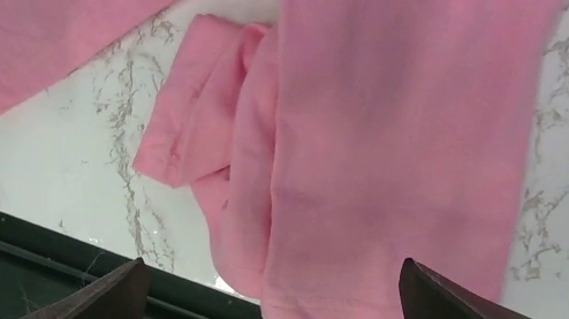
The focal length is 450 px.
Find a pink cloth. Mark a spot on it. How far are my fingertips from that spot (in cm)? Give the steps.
Where the fingertips would meet: at (272, 272), depth ≈ 14.9 cm
Pink cloth: at (347, 138), depth ≈ 21.0 cm
Forward = object depth - fingertip depth = 21.0 - 14.9 = 6.1 cm
Right of the fingertips ≈ 3.4 cm
Down from the fingertips ≈ -5.4 cm
Distance = sqrt(forward^2 + right^2 + down^2) = sqrt(6.1^2 + 3.4^2 + (-5.4)^2) = 8.8 cm
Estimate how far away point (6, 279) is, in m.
0.282
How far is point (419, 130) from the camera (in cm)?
20.8
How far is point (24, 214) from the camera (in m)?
0.273
